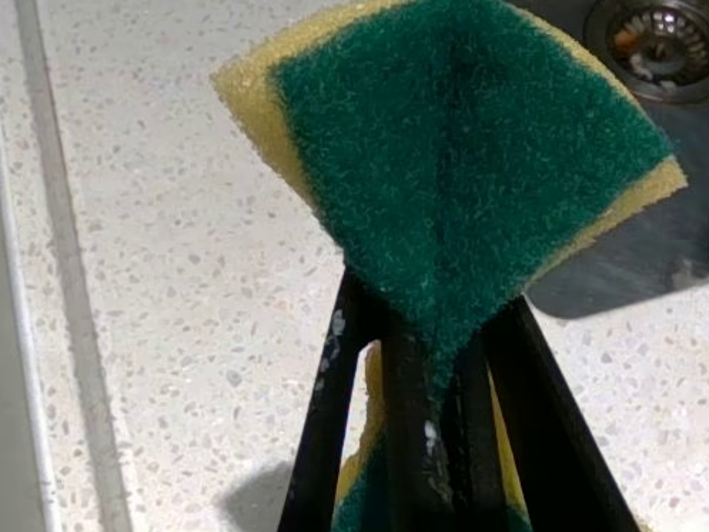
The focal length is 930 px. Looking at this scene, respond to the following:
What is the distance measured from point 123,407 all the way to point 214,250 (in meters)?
0.07

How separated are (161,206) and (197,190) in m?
0.01

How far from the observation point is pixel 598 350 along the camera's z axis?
1.048 ft

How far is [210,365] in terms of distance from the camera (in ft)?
1.07

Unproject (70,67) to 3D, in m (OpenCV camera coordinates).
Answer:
(-0.121, -0.084, 0.397)

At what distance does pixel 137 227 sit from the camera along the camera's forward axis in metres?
0.36

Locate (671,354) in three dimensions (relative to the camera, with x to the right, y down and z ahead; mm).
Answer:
(109, 31, 318)

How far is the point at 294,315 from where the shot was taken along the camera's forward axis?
13.29 inches

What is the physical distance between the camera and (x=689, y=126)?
67.1 centimetres

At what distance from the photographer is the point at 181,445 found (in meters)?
0.31

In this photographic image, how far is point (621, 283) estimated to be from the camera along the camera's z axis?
1.949 ft

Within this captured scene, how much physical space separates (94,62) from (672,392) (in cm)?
26.8

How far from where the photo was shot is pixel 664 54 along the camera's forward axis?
0.70 m

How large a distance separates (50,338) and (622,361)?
0.20 meters

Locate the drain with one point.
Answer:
(664, 40)
